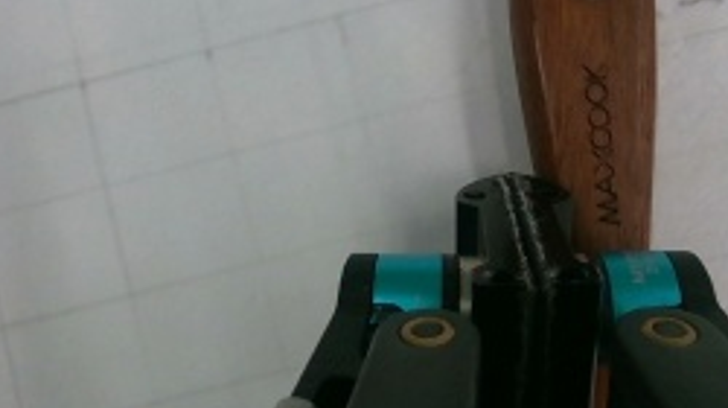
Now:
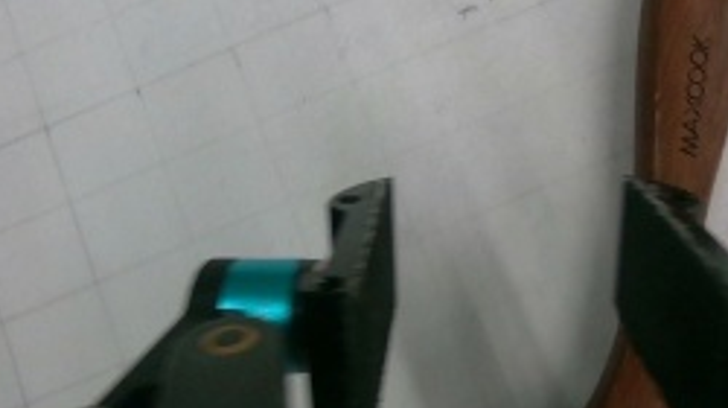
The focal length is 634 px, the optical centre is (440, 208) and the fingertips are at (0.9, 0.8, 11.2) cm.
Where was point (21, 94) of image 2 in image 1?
[54, 34]
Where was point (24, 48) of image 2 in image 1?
out of view
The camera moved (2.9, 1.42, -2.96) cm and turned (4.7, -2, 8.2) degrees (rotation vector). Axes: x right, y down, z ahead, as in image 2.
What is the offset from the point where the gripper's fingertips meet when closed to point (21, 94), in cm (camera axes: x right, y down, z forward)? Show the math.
In image 1: (54, 34)
Lens distortion: small
Without the rotation = (54, 34) rotated by (-4.7, 2, -8.2) degrees = (73, 144)
Disparity in x = 73 - 21 = 52 px
Pixels from centre = 73 - 440 = -367 px
Depth = (focal length * move right - pixels from centre * move ahead) / disparity = (634 * 2.9 - (-367) * (-2.96)) / 52 = (1838.6 - 1086.32) / 52 = 752.28 / 52 = 14.5 cm
Right of the camera = (x - centre x) * depth / focal length = (21 - 440) * 14.5 / 634 = -9.6 cm
Down from the camera = (y - centre y) * depth / focal length = (94 - 208) * 14.5 / 634 = -2.6 cm
Offset = (right, down, depth) - fingertips = (-9.6, -2.6, 14.5) - (0.9, 0.8, 11.2) = (-10.5, -3.4, 3.3) cm
Between the fingers? no
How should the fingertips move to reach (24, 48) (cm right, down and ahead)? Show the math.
In image 1: out of view, so can't triangulate
Depth ~ 14.5 cm
Right of the camera = (x - centre x) * depth / focal length = (24 - 440) * 14.5 / 634 = -9.5 cm
Down from the camera = (y - centre y) * depth / focal length = (48 - 208) * 14.5 / 634 = -3.7 cm
Offset = (right, down, depth) - fingertips = (-9.5, -3.7, 14.5) - (0.9, 0.8, 11.2) = (-10.4, -4.5, 3.3) cm
Between the fingers? no
